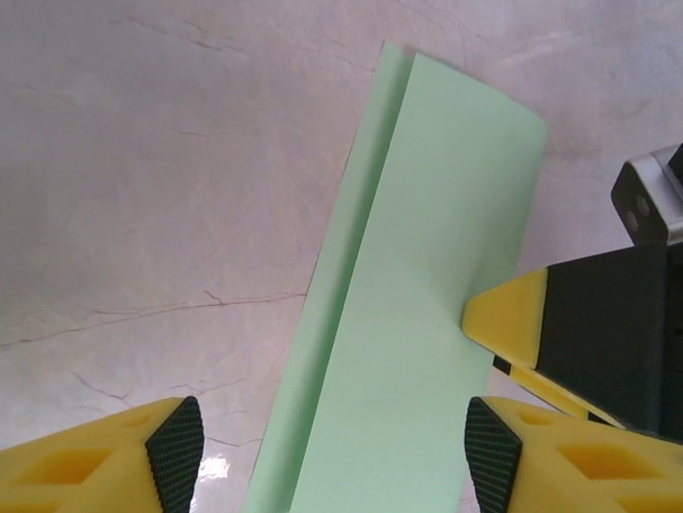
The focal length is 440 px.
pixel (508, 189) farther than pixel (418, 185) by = 0.045 metres
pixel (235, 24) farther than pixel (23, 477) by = 0.075 metres
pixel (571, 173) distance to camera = 0.289 metres
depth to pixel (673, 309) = 0.142 metres
